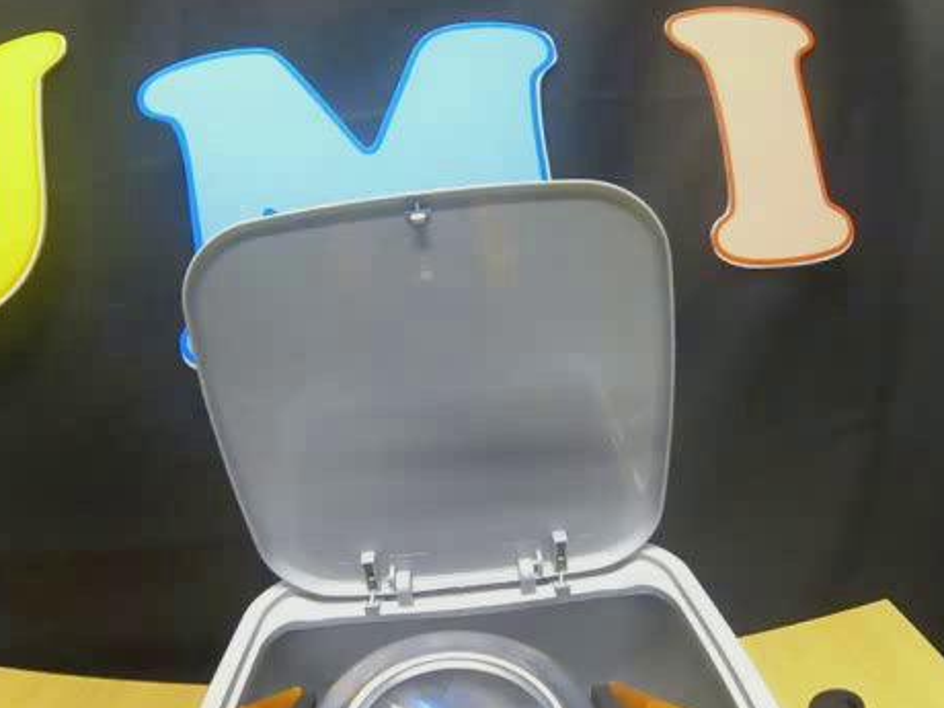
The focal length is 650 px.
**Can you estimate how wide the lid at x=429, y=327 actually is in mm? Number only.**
199

